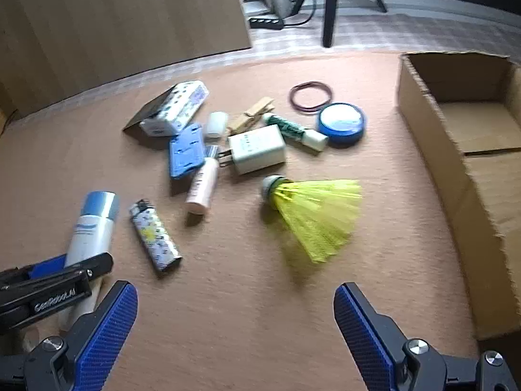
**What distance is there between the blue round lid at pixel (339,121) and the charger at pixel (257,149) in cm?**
8.8 centimetres

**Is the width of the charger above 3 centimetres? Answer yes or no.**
yes

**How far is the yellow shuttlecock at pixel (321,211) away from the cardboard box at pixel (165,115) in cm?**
19.8 centimetres

